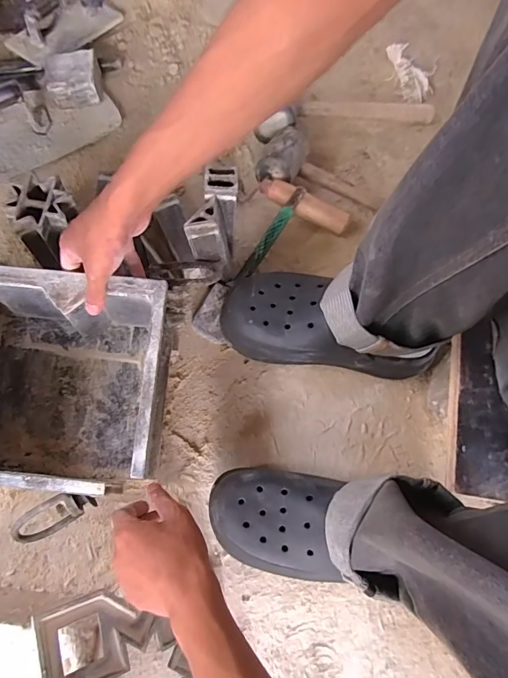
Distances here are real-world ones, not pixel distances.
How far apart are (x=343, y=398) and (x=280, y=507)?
180 millimetres

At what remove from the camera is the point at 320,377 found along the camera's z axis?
573 millimetres

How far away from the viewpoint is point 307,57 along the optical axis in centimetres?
32.8

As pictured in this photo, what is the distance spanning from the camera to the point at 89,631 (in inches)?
14.18

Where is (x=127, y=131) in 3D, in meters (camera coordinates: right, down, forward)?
(-0.201, -0.314, 0.681)

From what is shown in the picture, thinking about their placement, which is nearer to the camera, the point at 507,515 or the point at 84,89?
the point at 507,515

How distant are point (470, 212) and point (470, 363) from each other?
0.270 meters

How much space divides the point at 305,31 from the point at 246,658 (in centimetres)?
41.2

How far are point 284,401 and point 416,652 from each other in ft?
1.108

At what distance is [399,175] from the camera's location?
2.397 feet

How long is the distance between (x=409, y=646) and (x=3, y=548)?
508 mm

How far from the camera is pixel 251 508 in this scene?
17.56 inches

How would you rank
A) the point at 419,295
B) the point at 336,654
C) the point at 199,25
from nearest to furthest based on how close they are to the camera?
1. the point at 419,295
2. the point at 336,654
3. the point at 199,25

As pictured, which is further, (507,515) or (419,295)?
(419,295)

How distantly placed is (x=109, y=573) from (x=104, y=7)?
866 mm

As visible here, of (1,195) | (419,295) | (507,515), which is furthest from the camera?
(1,195)

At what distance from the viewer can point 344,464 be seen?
534mm

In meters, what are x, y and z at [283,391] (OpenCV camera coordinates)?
(0.037, 0.075, 0.564)

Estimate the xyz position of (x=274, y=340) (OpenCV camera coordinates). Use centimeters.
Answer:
(2.2, 0.6, 51.9)

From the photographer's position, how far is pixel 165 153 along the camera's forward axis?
0.363 metres

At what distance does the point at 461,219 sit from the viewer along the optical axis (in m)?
0.310

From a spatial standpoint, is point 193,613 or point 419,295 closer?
point 193,613

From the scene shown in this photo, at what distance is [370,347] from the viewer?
44.2cm
